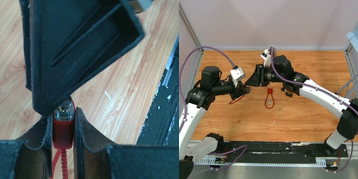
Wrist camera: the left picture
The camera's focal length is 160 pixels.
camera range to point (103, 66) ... 10.1 centimeters
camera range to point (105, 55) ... 10.2 centimeters
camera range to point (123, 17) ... 9.1 centimeters
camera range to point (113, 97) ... 43.8 centimeters
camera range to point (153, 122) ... 43.8 centimeters
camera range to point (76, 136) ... 10.4 centimeters
